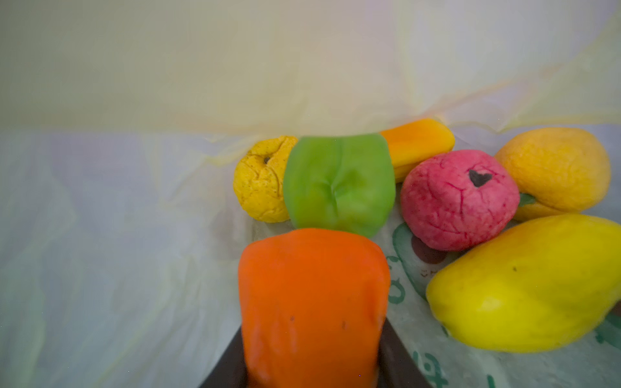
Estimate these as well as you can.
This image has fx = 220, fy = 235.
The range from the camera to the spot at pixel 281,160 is 17.3 cm.
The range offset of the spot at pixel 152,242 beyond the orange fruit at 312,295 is 14.5 cm.
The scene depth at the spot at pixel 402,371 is 6.0 cm.
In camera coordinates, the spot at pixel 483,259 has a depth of 12.6 cm.
